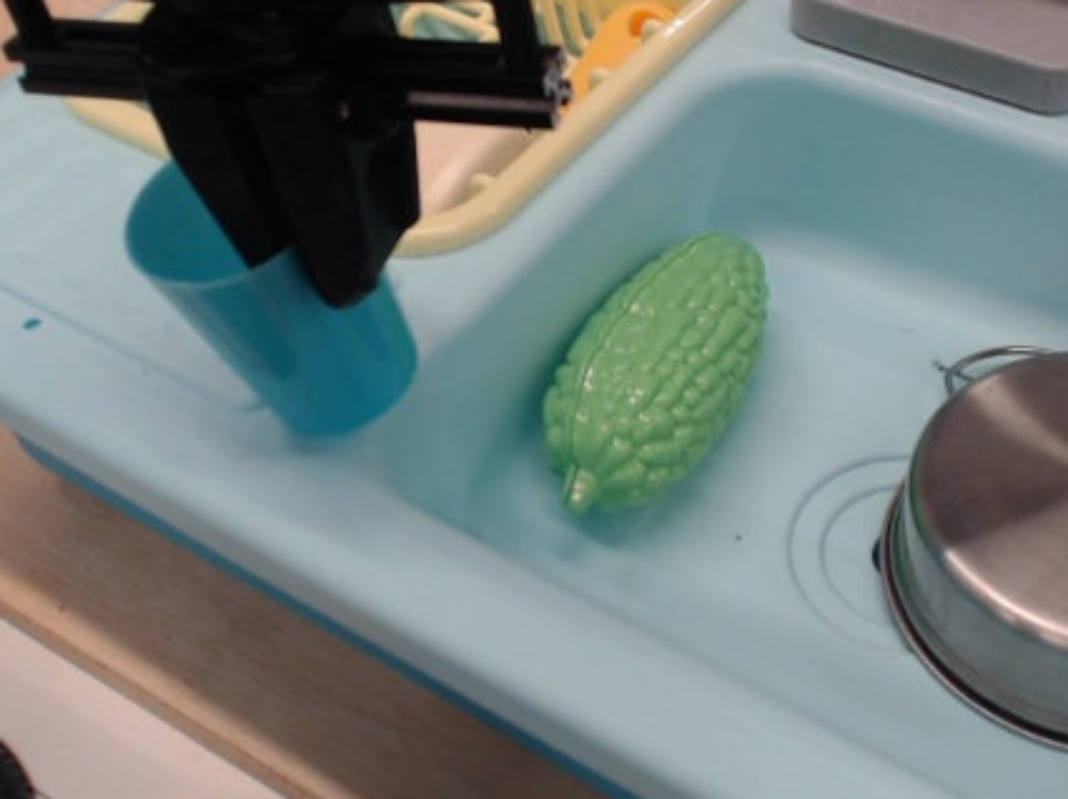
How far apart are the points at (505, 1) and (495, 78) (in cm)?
1.4
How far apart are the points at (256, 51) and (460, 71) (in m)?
0.038
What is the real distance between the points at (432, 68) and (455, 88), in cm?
0.5
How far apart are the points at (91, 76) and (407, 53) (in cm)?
6.1
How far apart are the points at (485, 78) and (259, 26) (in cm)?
4.6
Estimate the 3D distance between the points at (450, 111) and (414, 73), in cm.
0.8
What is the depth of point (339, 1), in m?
0.232
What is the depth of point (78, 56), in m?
0.263
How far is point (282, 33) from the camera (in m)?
0.257
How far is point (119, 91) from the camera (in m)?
0.266
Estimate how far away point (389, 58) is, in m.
0.248
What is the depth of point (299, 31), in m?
0.257
